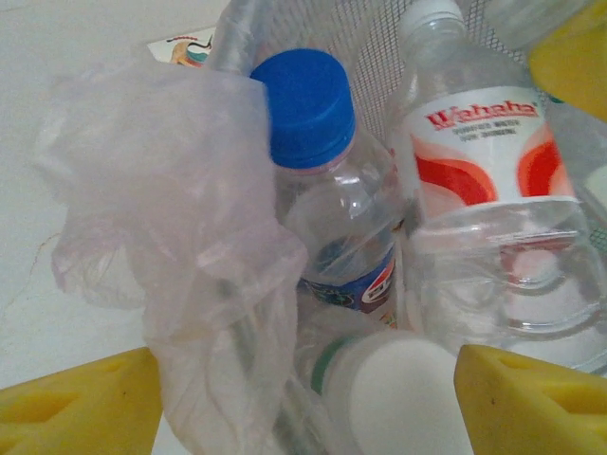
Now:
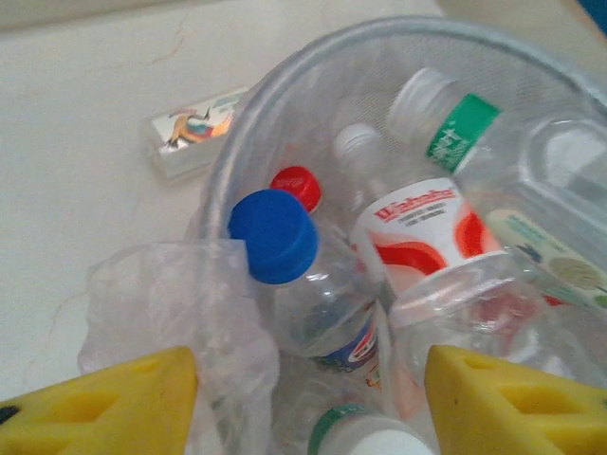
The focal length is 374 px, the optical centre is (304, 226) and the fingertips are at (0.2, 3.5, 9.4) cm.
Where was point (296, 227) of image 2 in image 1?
[333, 92]
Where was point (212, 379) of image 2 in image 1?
[219, 256]
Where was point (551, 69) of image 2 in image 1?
out of view
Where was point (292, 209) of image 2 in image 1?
[331, 70]
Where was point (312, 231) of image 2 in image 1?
[350, 105]
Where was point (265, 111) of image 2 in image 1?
out of view
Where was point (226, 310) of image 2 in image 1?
[239, 166]
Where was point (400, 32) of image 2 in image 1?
out of view
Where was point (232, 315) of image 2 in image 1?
[246, 180]
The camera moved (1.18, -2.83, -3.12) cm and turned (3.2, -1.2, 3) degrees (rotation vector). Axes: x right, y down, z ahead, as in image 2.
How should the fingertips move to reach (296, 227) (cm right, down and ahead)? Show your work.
In image 1: (333, 92)
Lens distortion: small
Corrected for the turn = (333, 92) rotated by (-3.2, 1.2, -3) degrees = (334, 113)
Shift in y = 113 − 227 = -114 px
Pixels from centre = 113 − 226 = -113 px
Depth = (focal length × move down − pixels from centre × move ahead) ÷ shift = (374 × (-2.83) − (-113) × (-3.12)) ÷ (-114) = (-1058.42 − 352.56) ÷ (-114) = -1410.98 ÷ (-114) = 12.4 cm
Right of the camera = (x − centre x) × depth ÷ focal length = (296 − 304) × 12.4 ÷ 374 = -0.3 cm
Down from the camera = (y − centre y) × depth ÷ focal length = (227 − 226) × 12.4 ÷ 374 = 0.0 cm
From the fingertips = (right, down, depth) − fingertips = (-0.3, 0.0, 12.4) − (0.2, 3.5, 9.4) = (-0.5, -3.5, 3.0) cm
Between the fingers? no
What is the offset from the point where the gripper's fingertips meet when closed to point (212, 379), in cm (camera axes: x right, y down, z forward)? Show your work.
In image 1: (219, 256)
Lens distortion: small
Corrected for the turn = (219, 256) rotated by (-3.2, 1.2, -3) degrees = (229, 281)
Shift in y = 281 − 379 = -98 px
Pixels from centre = 281 − 226 = 55 px
Depth = (focal length × move down − pixels from centre × move ahead) ÷ shift = (374 × (-2.83) − 55 × (-3.12)) ÷ (-98) = (-1058.42 − (-171.6)) ÷ (-98) = -886.82 ÷ (-98) = 9.0 cm
Right of the camera = (x − centre x) × depth ÷ focal length = (212 − 304) × 9.0 ÷ 374 = -2.2 cm
Down from the camera = (y − centre y) × depth ÷ focal length = (379 − 226) × 9.0 ÷ 374 = 3.7 cm
From the fingertips = (right, down, depth) − fingertips = (-2.2, 3.7, 9.0) − (0.2, 3.5, 9.4) = (-2.4, 0.2, -0.4) cm
Between the fingers? maybe
